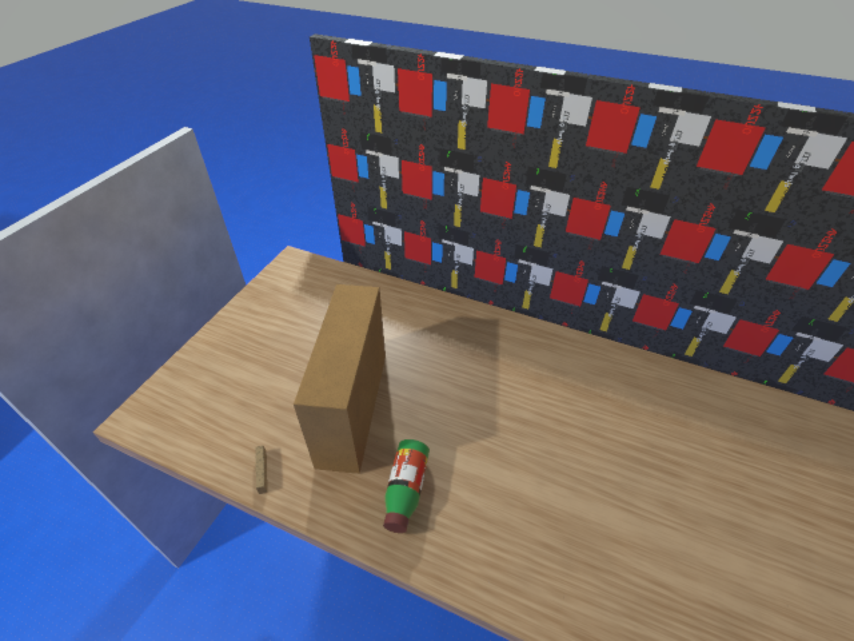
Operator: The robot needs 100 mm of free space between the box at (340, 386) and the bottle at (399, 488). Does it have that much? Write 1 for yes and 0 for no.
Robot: 0
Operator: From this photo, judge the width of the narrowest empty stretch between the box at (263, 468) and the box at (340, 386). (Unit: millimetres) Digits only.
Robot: 65
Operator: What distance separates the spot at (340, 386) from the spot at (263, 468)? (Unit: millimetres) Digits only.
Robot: 185
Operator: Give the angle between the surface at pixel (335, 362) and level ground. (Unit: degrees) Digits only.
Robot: 0
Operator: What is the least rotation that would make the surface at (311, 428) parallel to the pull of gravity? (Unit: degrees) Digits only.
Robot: 0
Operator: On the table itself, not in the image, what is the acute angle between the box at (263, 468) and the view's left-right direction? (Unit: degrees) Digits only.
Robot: 76
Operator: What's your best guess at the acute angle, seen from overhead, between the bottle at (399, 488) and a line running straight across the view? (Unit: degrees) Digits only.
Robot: 79
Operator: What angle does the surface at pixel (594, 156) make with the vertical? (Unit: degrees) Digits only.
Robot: 0
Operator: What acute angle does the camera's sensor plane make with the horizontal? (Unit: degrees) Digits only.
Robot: 45
